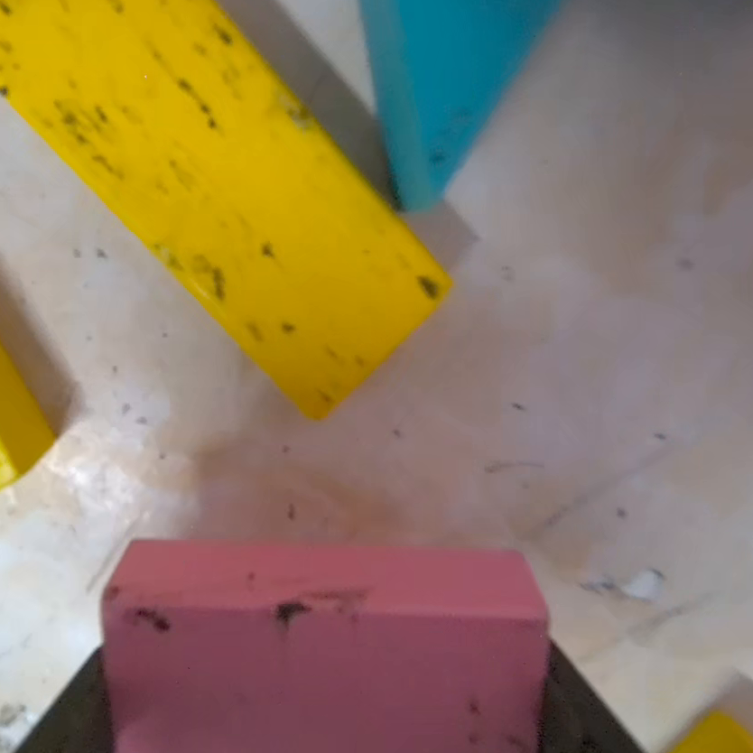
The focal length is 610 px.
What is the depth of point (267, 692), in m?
0.08
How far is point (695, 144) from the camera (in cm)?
10.3
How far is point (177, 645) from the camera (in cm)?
8.2
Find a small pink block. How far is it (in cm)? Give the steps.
Position in the image: (338, 664)
Edge pixels: (104, 656), (544, 671)
Span in pixels = √((544 - 104)² + (671 - 656)²) = 440 px
Physical span ≈ 6.0 cm
Depth = focal length · physical span / span in pixels = 610 · 6.0 / 440 = 8.3 cm
